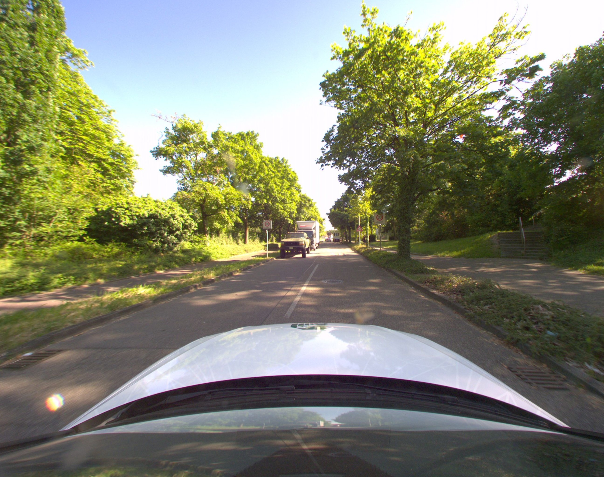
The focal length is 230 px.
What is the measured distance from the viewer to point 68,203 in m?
9.70

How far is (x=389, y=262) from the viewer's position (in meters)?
10.9

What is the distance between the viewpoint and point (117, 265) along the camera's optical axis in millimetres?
9632

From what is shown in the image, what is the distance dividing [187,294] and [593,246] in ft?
55.0

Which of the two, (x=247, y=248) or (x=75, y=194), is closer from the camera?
(x=75, y=194)

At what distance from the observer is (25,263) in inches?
309

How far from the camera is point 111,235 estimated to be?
11892 mm

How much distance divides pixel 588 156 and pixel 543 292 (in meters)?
9.15

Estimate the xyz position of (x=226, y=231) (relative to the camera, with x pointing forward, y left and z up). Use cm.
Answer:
(2236, 786, 57)

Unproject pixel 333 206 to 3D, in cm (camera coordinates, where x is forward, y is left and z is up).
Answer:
(4801, -581, 638)

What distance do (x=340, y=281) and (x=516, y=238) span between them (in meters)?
13.6

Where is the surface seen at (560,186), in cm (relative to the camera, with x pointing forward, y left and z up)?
(1089, -1223, 241)

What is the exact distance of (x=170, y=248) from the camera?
44.4ft

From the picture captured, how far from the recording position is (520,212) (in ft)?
58.1

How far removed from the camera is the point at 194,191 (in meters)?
15.9

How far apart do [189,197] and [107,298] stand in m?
9.87

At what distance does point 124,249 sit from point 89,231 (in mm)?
3064

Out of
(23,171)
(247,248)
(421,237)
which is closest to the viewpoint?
(23,171)

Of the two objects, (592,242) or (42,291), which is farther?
(592,242)

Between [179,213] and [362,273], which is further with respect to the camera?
[179,213]

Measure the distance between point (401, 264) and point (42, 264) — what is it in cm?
1414

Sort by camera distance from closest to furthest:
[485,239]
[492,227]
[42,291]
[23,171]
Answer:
[42,291]
[23,171]
[485,239]
[492,227]

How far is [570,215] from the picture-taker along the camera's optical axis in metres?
12.0
